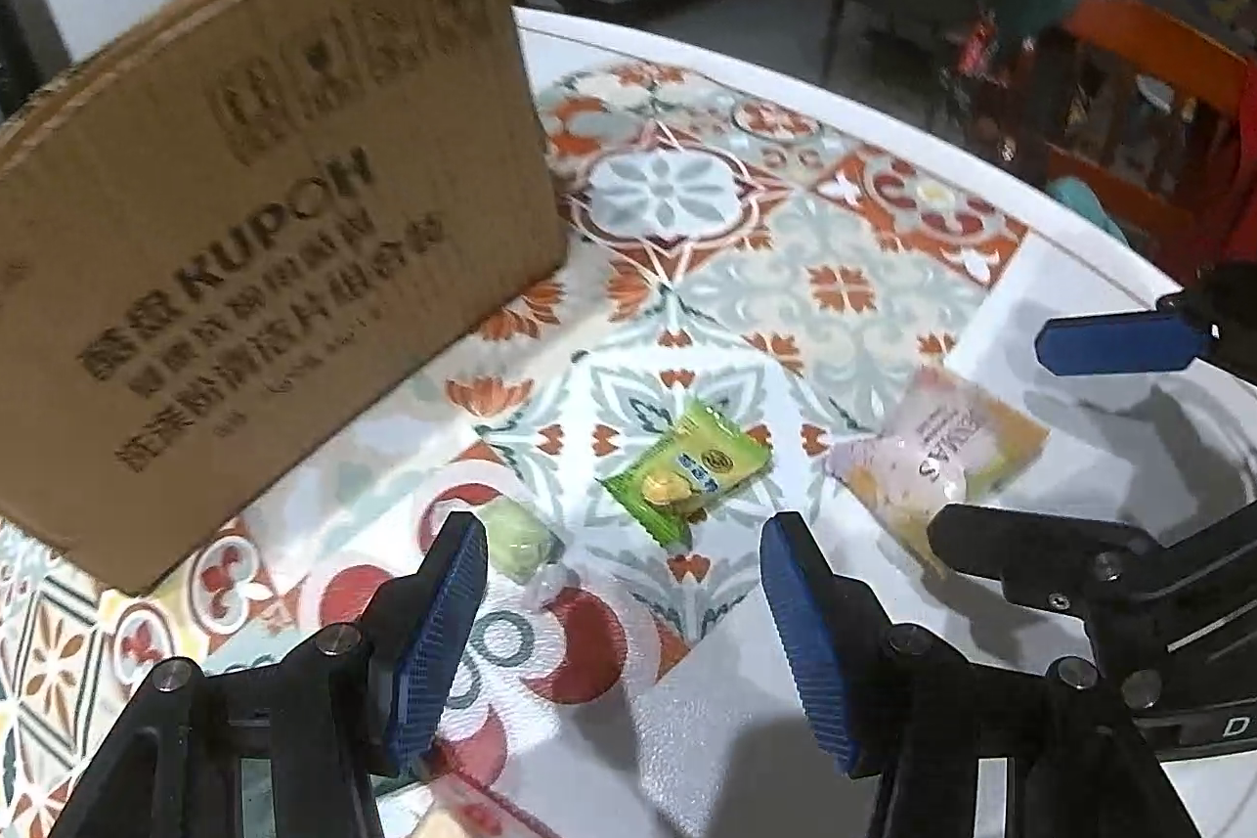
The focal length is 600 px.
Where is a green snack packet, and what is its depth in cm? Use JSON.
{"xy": [704, 459], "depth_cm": 17.5}
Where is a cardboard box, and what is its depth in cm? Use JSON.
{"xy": [290, 185], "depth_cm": 14.1}
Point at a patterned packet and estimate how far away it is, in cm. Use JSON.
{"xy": [953, 441], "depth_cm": 14.9}
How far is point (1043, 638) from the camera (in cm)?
13.5
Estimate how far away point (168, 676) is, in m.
0.060
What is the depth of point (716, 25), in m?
2.132
